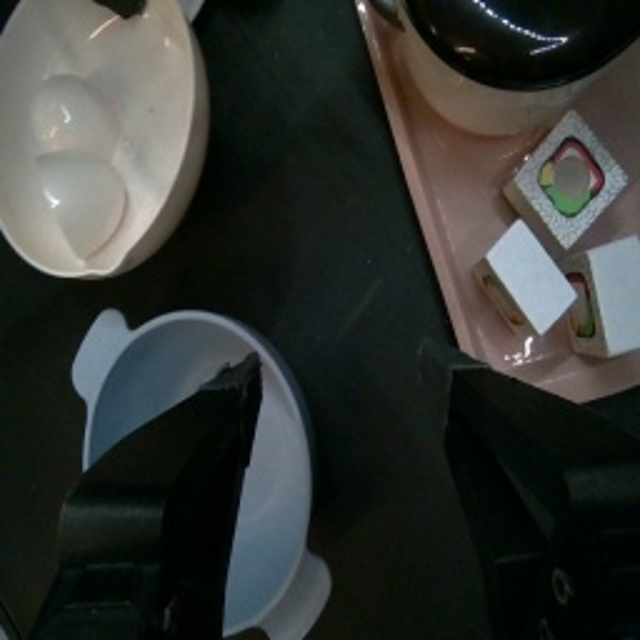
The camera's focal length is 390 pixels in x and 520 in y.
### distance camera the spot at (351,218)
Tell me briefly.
Around 9.3 in.

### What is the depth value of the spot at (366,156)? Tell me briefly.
9.3 in, roughly.

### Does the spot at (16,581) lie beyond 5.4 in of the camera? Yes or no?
yes

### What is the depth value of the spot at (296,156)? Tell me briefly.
Approximately 9.6 in.

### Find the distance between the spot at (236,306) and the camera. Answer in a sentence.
Its depth is about 9.8 in.

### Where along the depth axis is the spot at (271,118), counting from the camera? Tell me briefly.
Somewhere near 9.8 in.

